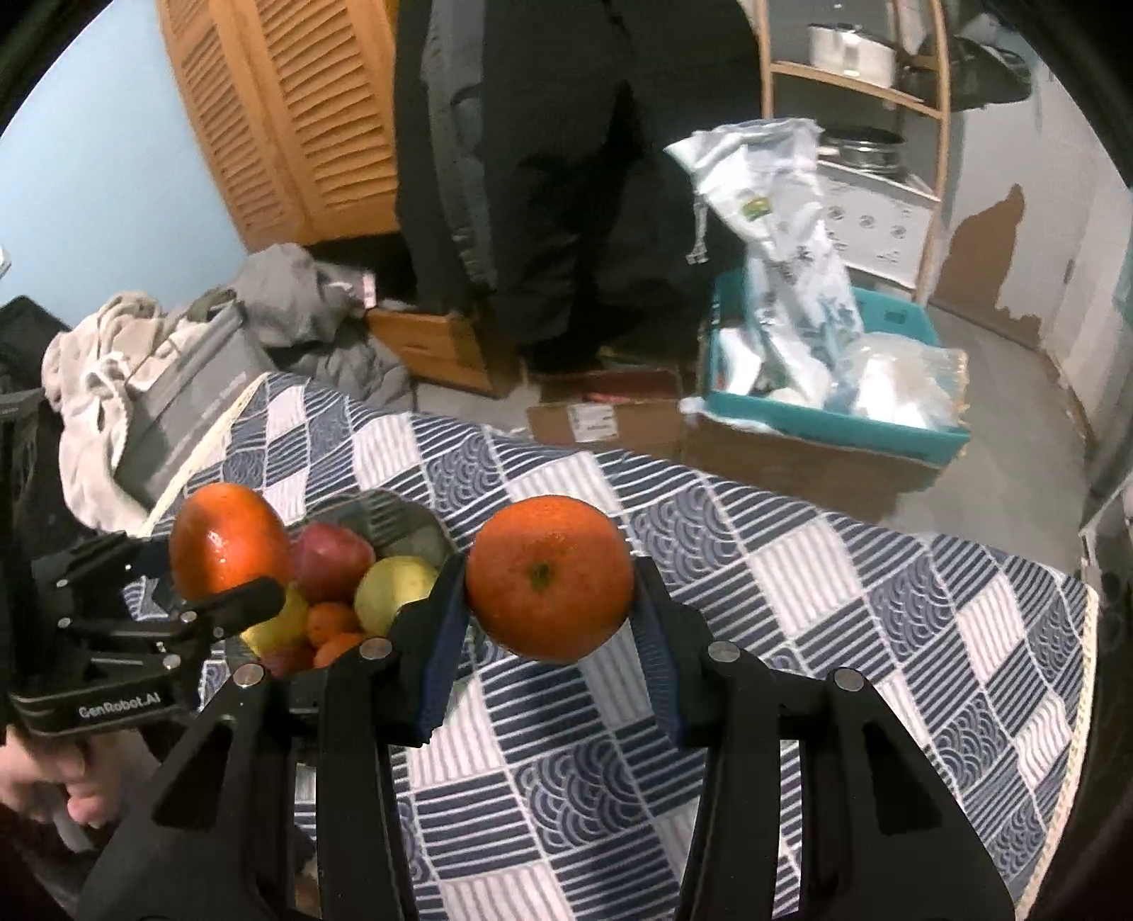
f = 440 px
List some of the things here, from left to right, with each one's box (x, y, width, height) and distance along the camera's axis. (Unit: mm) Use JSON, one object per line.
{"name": "dark fruit bowl", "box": [224, 490, 231, 181], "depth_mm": 387}
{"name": "red apple", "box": [261, 642, 53, 37], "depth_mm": 257}
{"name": "red apple", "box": [292, 522, 83, 83], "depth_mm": 309}
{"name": "yellow-green fruit", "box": [354, 556, 84, 80], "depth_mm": 284}
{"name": "cardboard box", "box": [528, 369, 156, 91], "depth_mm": 713}
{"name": "white plastic bag", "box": [666, 119, 196, 288], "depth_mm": 361}
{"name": "cardboard box", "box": [681, 417, 260, 106], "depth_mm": 450}
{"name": "teal plastic bin", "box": [705, 271, 264, 196], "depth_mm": 495}

